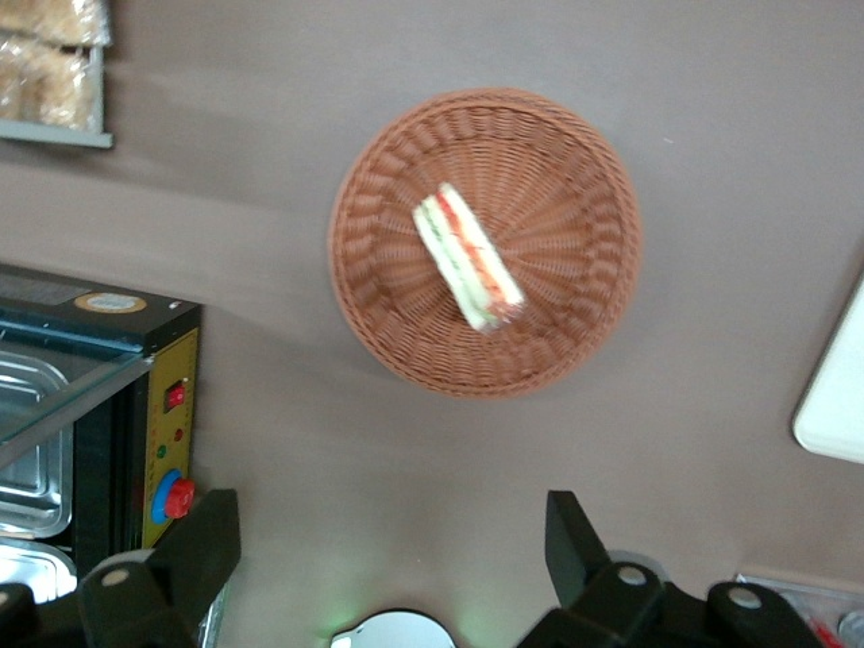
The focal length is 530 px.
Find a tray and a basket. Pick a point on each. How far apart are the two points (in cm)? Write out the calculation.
Tray: pixel (833, 398), depth: about 58.2 cm
Basket: pixel (378, 284), depth: about 54.6 cm
Offset in the image plane: about 52.0 cm
Depth offset = 58.2 - 54.6 = 3.6 cm
Total distance = sqrt(offset in the image plane^2 + depth offset^2) = sqrt(52.0^2 + 3.6^2) = 52.1 cm
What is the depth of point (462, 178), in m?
0.52
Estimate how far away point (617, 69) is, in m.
0.49
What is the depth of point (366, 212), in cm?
51.2
